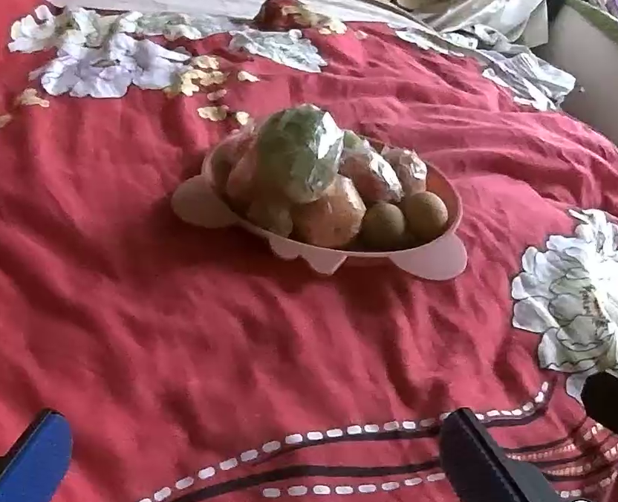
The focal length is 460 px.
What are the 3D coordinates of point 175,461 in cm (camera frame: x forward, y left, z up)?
(14.8, 4.7, -7.6)

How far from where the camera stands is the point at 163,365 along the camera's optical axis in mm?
175

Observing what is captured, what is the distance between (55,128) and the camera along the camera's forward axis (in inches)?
10.56

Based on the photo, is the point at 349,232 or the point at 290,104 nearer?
the point at 349,232

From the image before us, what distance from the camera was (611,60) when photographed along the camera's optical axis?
4.612 ft

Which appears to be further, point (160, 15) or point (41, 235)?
point (160, 15)

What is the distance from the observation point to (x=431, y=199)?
25.8 centimetres

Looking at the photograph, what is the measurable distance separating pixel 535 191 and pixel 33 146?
0.394 m

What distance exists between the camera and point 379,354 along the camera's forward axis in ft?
0.669

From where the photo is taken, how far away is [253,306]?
0.671 feet

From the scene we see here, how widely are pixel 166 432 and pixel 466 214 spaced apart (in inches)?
8.80

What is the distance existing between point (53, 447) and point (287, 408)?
0.330 ft

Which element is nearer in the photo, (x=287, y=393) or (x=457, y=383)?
(x=287, y=393)

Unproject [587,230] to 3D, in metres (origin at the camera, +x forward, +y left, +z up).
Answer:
(0.299, -0.210, 0.020)

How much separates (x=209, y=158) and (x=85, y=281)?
0.110 m

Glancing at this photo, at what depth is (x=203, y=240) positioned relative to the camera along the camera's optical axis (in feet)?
0.746

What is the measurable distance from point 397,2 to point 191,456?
178.1 centimetres

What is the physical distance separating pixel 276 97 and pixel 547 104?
42.5 cm

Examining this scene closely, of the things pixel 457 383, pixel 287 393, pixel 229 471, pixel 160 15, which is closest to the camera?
pixel 229 471

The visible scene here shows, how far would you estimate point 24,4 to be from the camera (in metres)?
0.408

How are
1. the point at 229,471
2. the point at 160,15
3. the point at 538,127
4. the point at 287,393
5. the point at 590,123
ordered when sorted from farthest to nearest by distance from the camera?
1. the point at 590,123
2. the point at 160,15
3. the point at 538,127
4. the point at 287,393
5. the point at 229,471

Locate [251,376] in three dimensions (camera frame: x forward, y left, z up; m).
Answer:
(0.181, 0.023, -0.051)

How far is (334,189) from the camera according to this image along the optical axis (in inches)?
9.06
